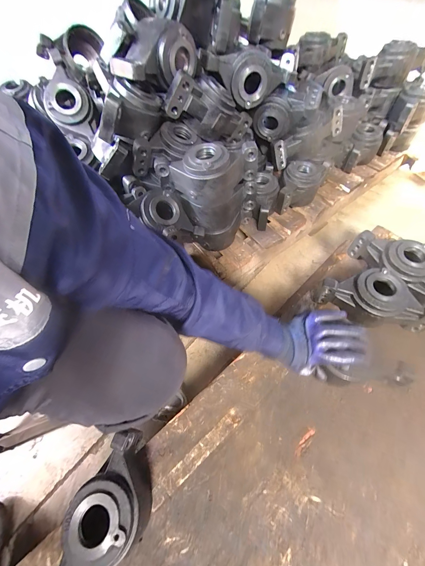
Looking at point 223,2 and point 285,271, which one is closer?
point 223,2

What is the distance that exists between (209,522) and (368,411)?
359 millimetres

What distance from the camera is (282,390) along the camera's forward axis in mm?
510

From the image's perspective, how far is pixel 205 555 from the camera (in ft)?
1.316

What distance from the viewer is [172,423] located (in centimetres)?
49.4

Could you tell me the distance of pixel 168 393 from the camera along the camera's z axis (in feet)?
0.797

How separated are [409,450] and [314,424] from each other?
0.552 feet

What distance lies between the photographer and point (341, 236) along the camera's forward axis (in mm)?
872

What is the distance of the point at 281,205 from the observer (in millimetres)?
750

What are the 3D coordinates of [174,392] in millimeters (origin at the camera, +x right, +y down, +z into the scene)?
(-40, 116, 256)

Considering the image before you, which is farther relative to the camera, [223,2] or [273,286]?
[273,286]

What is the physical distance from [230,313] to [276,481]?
339mm

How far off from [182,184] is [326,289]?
39.9 cm

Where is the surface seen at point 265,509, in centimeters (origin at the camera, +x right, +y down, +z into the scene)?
(9.2, 39.2, 42.0)

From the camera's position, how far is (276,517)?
1.357 feet

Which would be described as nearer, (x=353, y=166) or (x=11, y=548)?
(x=11, y=548)

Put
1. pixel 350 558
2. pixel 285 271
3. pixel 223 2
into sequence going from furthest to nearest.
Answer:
pixel 285 271
pixel 223 2
pixel 350 558

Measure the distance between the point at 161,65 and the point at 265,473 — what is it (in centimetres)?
82.4

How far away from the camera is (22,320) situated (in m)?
0.160

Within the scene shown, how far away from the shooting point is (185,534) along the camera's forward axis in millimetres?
413

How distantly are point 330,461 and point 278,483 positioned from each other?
4.12 inches

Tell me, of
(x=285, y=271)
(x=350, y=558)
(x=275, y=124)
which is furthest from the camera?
(x=285, y=271)

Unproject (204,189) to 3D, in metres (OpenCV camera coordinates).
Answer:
(-0.017, -0.206, 0.535)
